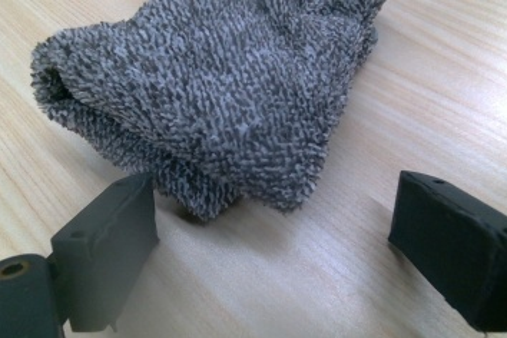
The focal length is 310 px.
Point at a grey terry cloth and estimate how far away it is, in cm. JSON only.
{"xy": [198, 88], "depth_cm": 8.2}
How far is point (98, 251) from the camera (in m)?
0.059
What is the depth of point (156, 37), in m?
0.088
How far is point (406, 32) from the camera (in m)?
0.151
